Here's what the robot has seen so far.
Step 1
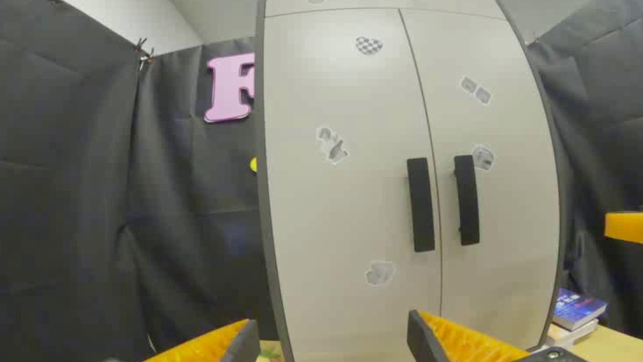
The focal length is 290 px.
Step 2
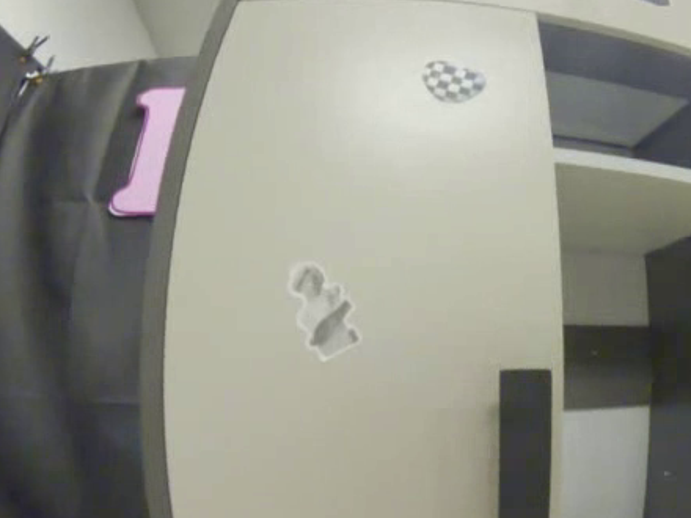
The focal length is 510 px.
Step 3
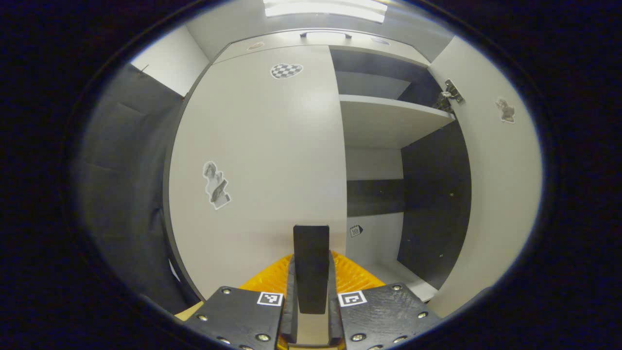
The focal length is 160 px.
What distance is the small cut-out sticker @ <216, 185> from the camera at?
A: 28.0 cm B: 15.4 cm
B
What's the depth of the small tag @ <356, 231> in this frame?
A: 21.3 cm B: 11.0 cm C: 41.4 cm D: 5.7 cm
C
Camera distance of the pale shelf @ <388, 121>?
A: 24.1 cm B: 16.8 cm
A
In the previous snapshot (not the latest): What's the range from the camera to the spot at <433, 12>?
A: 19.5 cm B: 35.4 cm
B
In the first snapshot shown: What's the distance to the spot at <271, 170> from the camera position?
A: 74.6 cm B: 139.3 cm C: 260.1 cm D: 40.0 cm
D
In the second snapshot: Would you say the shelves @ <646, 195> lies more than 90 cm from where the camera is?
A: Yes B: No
B
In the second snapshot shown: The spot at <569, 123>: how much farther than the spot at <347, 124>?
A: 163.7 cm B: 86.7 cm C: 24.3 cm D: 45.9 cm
C
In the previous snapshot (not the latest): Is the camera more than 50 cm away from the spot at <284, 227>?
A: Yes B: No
B
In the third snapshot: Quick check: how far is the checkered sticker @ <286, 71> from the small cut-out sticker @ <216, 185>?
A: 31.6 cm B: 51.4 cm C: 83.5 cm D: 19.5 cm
D
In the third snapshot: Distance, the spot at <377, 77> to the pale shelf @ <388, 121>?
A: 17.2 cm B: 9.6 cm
A
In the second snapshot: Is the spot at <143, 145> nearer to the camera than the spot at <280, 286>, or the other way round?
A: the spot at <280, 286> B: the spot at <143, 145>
A
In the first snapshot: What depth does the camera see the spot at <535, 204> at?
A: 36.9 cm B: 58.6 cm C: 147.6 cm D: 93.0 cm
A
